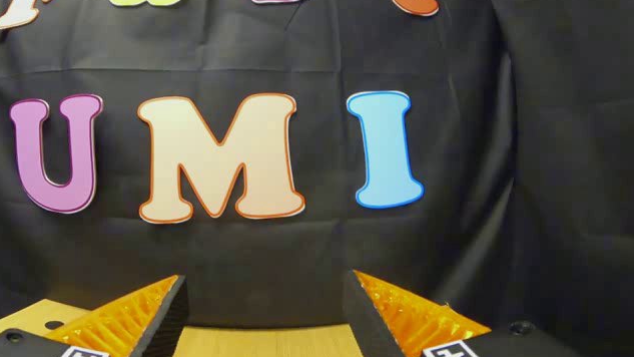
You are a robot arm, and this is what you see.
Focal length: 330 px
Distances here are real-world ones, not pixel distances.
the point at [222, 96] to the point at [361, 94] straight line ... 330 millimeters.
3D dist the point at [392, 78] to the point at [369, 164] ... 260 millimeters.
measured depth of the point at [218, 127] ... 662 millimeters.
distance from the point at [82, 78] to the point at [218, 127] ... 371 millimeters.
the point at [369, 164] camera distance ... 750 millimeters.
